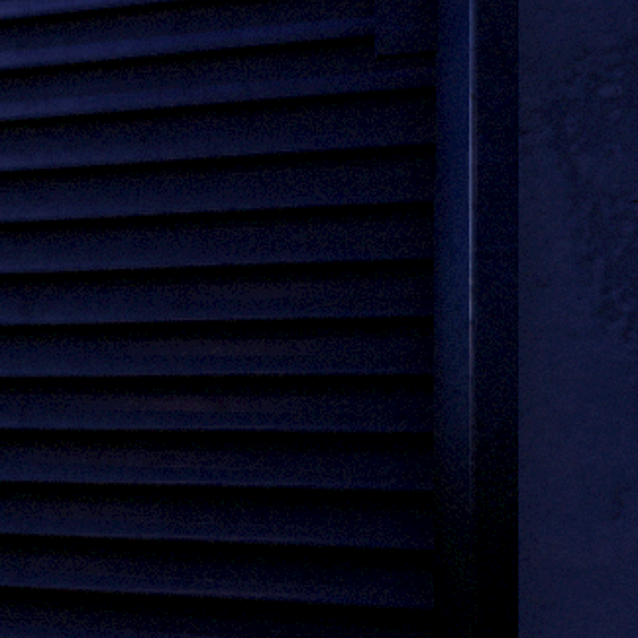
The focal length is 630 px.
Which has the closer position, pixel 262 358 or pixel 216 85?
pixel 262 358

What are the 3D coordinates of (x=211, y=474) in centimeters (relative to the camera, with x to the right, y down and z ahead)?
(-26, 38, 148)

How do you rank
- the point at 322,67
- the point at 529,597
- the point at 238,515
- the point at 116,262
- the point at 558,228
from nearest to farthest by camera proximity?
the point at 529,597 < the point at 558,228 < the point at 238,515 < the point at 116,262 < the point at 322,67

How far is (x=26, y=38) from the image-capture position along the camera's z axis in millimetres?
1699

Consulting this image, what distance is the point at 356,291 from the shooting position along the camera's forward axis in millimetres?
1574

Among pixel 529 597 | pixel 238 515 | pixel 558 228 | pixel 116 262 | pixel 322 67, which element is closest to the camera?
pixel 529 597

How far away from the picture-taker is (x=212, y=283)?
1574 millimetres

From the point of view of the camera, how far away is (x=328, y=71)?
1681 mm

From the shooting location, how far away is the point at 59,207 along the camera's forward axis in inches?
63.3

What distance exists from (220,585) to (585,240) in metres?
1.05

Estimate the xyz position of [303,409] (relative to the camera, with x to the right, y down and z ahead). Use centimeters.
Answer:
(-4, 22, 151)

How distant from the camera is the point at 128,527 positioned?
145cm

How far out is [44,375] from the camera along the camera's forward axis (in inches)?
59.8

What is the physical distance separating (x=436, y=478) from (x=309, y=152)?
0.84 meters

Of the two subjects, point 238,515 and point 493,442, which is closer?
point 493,442

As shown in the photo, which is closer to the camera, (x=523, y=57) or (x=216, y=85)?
(x=523, y=57)

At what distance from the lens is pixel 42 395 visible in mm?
1510

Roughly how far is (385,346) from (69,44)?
113 cm

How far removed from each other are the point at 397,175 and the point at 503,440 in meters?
0.73

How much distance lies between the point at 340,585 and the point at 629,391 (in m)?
0.72

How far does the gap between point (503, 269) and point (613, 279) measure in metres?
0.21

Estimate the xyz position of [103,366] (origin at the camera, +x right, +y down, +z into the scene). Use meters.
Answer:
(-0.55, 0.12, 1.53)

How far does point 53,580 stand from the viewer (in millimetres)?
1415
